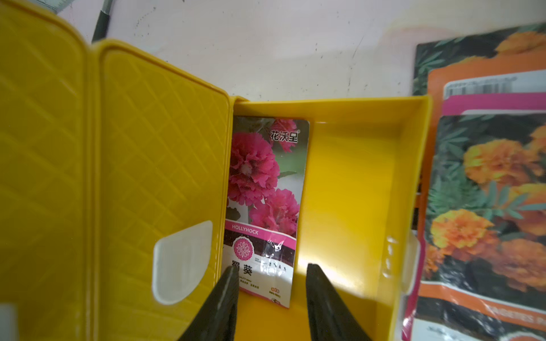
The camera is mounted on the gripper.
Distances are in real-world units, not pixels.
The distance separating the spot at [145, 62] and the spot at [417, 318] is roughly 219 mm.
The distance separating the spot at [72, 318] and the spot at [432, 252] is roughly 194 mm.
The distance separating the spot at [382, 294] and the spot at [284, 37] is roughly 230 mm.
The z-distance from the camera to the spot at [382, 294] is 145 mm.
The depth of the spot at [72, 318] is 71 mm.
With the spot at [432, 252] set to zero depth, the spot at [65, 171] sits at -67 mm.
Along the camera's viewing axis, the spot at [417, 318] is 135 mm out.
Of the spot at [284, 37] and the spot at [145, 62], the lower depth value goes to the spot at [145, 62].
